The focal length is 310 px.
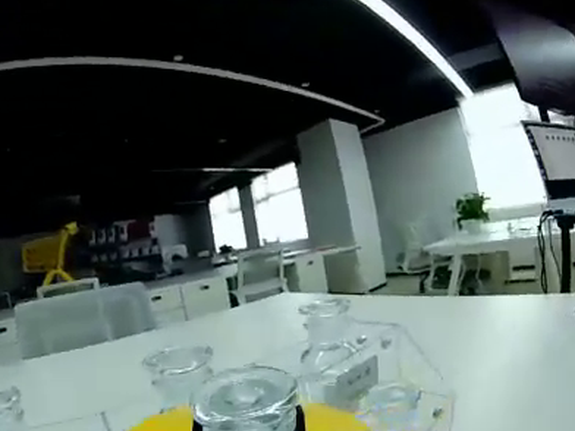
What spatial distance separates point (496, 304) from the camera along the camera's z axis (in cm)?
55.2

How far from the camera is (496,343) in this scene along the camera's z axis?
376mm

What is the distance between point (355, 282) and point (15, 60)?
4567 mm

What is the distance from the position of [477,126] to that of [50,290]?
5.452 m

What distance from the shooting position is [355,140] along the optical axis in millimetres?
4691

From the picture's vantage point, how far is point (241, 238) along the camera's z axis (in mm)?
5484

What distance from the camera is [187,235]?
17.124 feet

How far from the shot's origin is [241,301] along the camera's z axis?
99.08 inches

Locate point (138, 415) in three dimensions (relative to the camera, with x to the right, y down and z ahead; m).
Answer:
(-0.197, 0.268, 0.319)

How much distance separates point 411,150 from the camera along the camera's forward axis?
4959 mm

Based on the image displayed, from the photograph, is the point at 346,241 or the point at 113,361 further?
the point at 346,241

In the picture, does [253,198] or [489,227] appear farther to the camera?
[253,198]

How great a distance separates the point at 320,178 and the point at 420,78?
213.7 cm

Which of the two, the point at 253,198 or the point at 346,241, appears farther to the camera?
the point at 253,198

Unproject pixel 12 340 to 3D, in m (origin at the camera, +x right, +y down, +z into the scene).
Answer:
(-1.770, 0.759, 1.288)

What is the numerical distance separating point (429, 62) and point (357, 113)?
1.777 m

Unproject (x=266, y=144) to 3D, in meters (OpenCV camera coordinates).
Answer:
(-0.344, -1.225, 5.235)

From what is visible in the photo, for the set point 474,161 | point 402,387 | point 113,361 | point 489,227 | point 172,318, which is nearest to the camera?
point 402,387

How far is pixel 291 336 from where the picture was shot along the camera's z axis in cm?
63.0

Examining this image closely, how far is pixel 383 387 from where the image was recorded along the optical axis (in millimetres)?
189

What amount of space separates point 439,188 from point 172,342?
15.955 feet

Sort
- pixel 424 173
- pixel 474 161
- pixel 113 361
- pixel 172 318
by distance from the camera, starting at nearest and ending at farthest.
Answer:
pixel 113 361, pixel 172 318, pixel 474 161, pixel 424 173

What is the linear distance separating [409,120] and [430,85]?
1.007 metres
